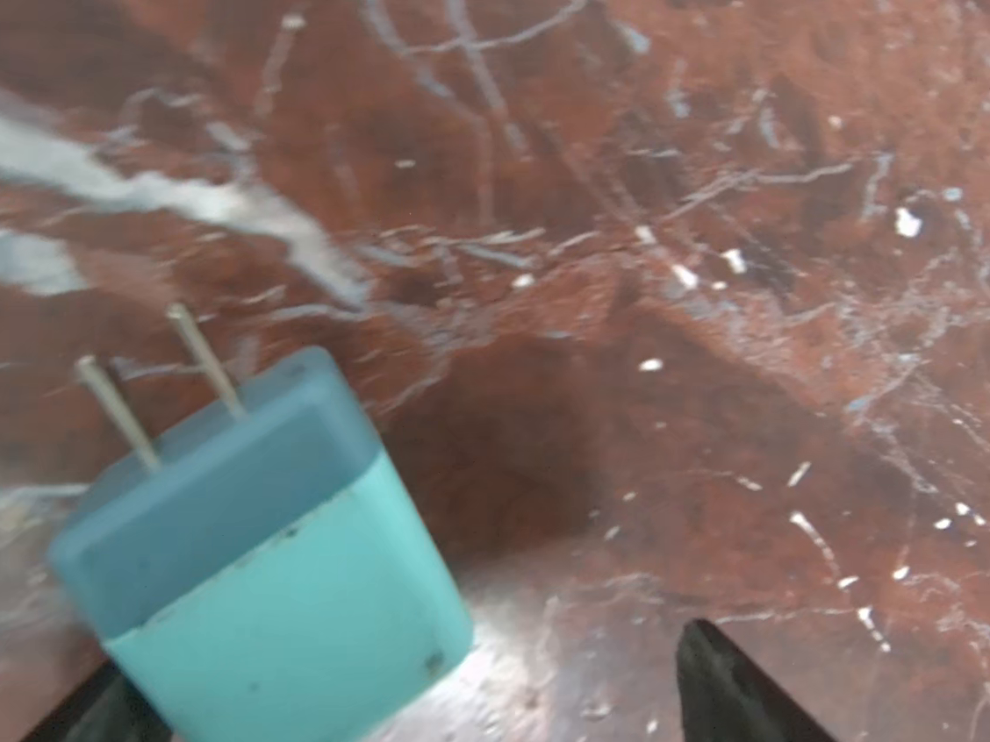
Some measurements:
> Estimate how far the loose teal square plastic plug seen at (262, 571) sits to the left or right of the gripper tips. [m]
0.020 m left
